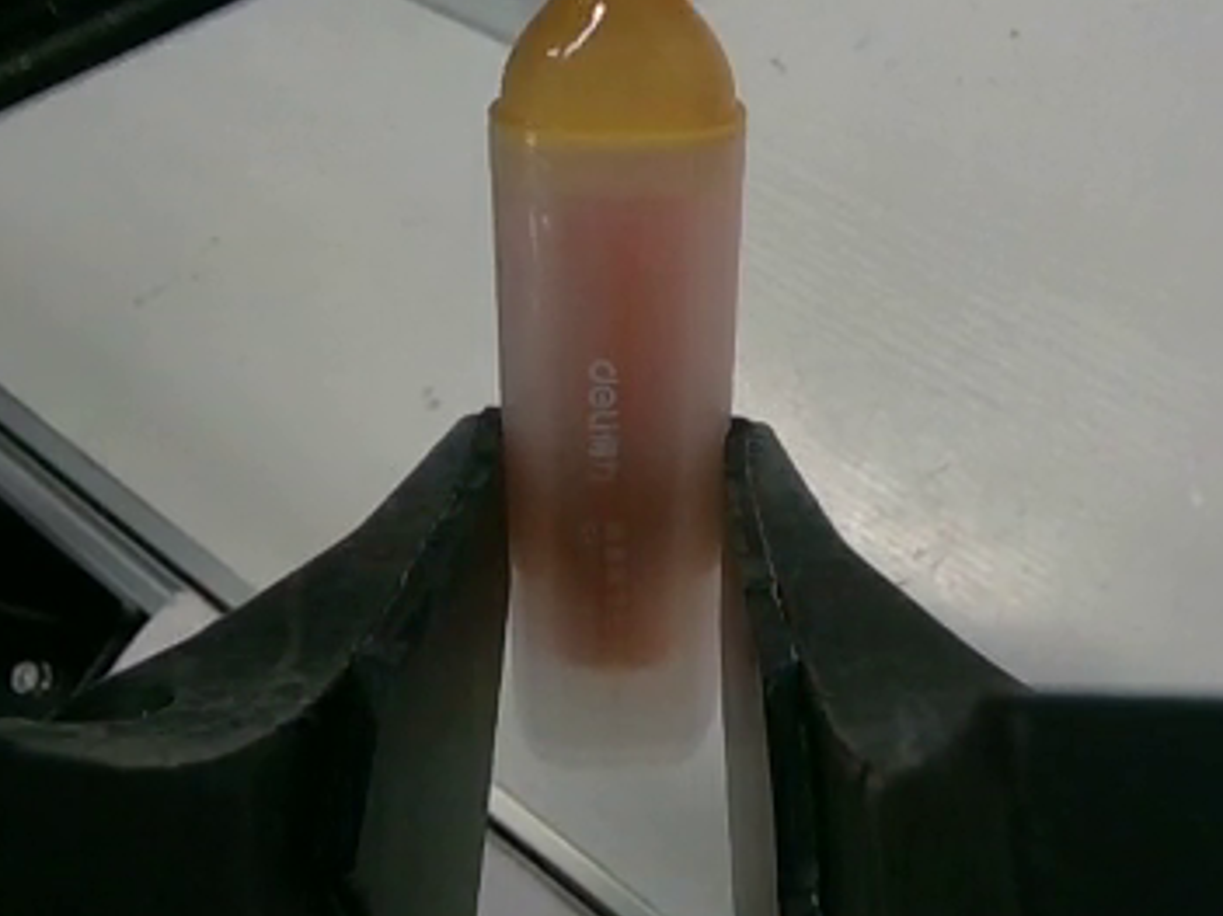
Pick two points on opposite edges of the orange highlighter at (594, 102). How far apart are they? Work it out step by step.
Physical size ≈ 2.2 cm
Opposite edges: (500, 94), (742, 116)
Size in pixels = √((742 - 500)² + (116 - 94)²) = 243 px
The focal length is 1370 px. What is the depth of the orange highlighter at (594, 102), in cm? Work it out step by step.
Distance = focal length × physical size / size in pixels = 1370 × 2.2 / 243 = 12.4 cm
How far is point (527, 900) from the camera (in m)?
0.376
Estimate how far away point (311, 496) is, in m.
0.453
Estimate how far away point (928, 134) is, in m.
0.431
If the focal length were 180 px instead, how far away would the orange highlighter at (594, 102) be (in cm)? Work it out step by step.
Distance = focal length × physical size / size in pixels = 180 × 2.2 / 243 = 1.6 cm
